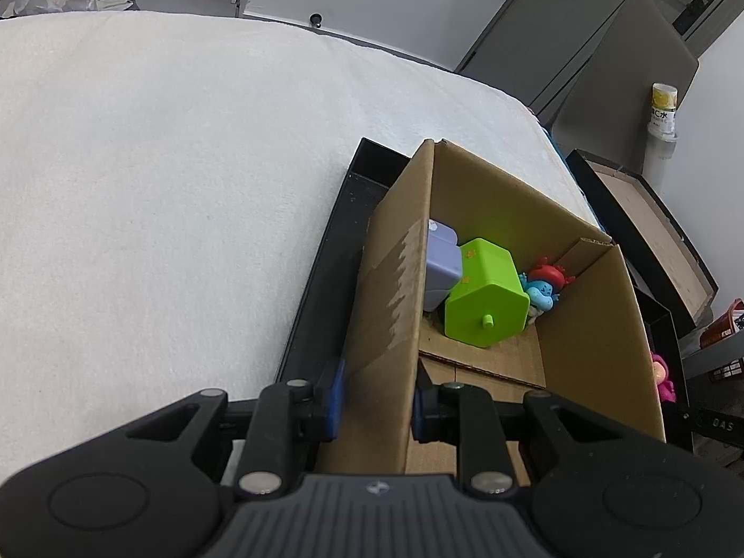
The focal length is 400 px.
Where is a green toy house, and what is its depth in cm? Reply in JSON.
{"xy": [484, 299], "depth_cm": 21.6}
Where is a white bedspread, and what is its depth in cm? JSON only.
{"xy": [142, 185], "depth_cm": 21.1}
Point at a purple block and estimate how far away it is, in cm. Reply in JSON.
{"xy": [442, 264], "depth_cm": 21.0}
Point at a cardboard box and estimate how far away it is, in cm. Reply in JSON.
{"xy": [588, 312], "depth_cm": 23.0}
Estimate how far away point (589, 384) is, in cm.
20.4
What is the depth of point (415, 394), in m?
0.11
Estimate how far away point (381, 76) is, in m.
0.41
